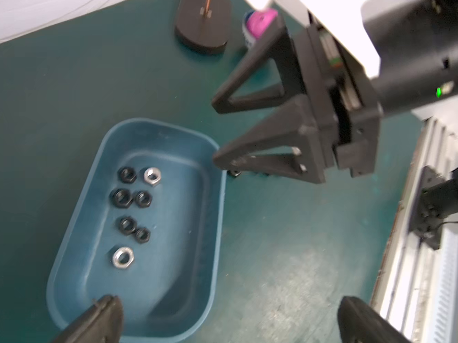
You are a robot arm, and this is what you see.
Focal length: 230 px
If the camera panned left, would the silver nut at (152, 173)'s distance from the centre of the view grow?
No
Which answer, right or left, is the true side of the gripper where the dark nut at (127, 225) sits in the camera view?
Left
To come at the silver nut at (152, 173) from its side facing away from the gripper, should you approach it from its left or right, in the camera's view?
Left
